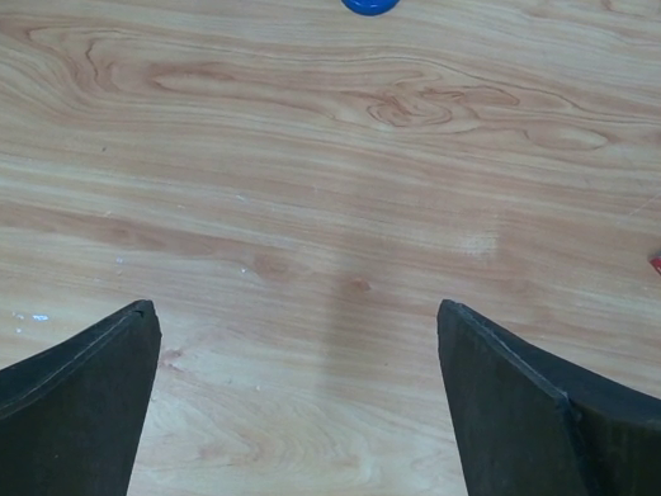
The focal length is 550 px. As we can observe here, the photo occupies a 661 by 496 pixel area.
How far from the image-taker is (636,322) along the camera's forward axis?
28.9 centimetres

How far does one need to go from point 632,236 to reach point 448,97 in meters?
0.123

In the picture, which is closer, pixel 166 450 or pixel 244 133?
pixel 166 450

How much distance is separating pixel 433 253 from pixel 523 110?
0.310 feet

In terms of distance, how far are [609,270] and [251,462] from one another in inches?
8.34

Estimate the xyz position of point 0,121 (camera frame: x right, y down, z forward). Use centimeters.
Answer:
(-19.3, -7.4, 30.6)

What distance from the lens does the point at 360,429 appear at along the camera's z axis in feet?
0.920

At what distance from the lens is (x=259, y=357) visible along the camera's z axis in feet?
0.938

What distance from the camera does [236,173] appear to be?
301mm

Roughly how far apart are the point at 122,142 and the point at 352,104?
0.132 m

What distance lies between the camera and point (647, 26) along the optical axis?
315 mm

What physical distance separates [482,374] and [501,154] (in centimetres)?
21.2

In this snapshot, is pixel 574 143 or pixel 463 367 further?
pixel 574 143

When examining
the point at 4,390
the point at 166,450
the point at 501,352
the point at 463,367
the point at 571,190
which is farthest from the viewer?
the point at 571,190

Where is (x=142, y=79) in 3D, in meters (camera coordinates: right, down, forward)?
(-0.109, -0.098, 0.310)

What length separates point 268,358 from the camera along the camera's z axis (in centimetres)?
28.6

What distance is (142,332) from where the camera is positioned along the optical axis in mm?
133

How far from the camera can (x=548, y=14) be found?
316mm

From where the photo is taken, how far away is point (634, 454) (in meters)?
0.063

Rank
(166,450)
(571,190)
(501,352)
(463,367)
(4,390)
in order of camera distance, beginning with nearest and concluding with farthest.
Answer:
(4,390)
(501,352)
(463,367)
(166,450)
(571,190)

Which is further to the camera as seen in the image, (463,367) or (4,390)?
(463,367)

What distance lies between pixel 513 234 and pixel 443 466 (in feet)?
0.413

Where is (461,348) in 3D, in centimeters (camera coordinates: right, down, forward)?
(3.1, 2.4, 13.0)
